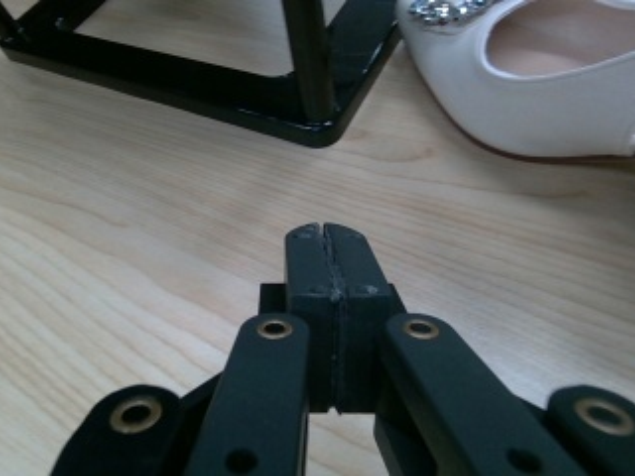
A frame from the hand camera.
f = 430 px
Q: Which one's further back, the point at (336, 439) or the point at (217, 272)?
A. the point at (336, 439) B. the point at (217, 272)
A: B.
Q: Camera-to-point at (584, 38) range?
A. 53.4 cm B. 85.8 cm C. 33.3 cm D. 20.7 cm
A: D.
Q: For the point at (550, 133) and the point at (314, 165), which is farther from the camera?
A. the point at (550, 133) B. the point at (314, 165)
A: B.
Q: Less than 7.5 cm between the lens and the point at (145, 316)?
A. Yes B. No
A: B.
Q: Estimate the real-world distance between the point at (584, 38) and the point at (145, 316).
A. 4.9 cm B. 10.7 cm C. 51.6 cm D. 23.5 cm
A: D.
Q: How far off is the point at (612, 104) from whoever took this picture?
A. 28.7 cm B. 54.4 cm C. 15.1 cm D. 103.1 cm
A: C.
